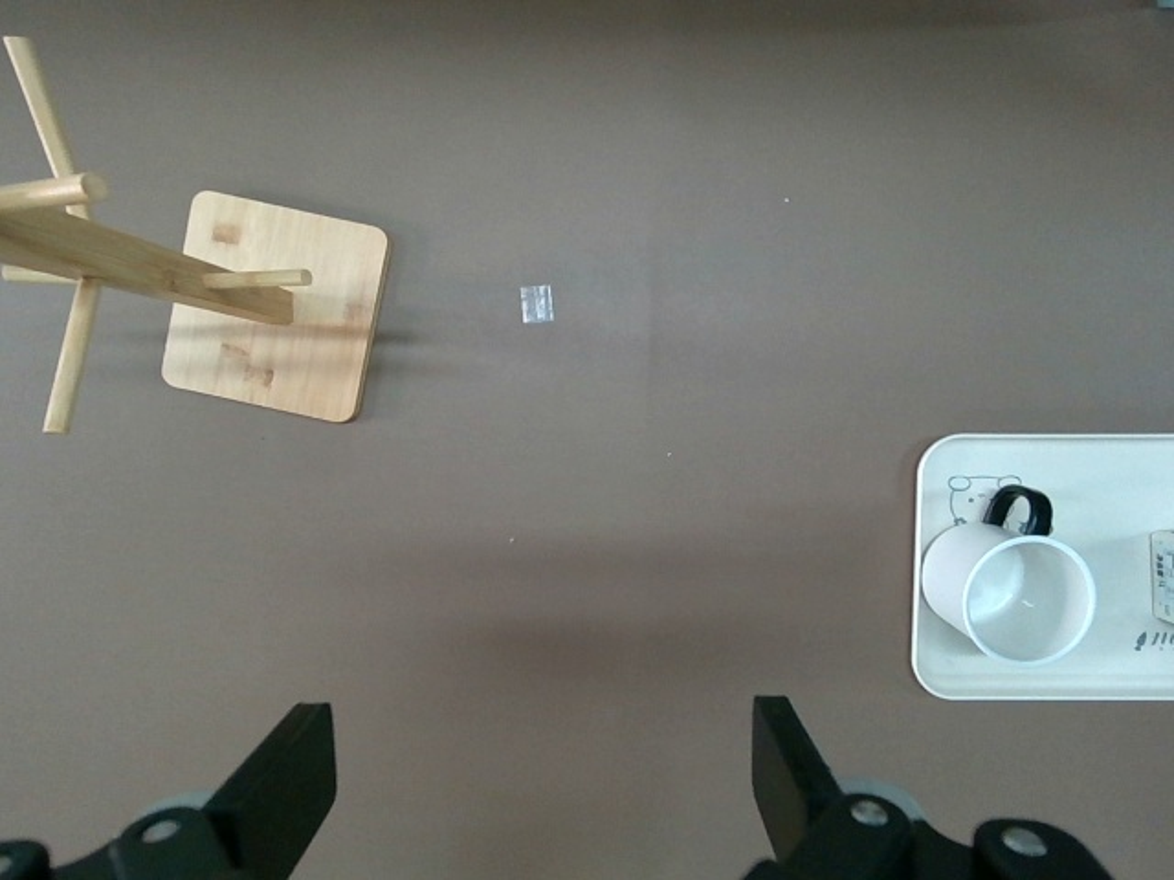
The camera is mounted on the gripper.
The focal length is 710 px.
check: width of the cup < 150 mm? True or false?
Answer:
true
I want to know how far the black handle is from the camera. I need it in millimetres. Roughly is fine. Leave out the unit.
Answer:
505
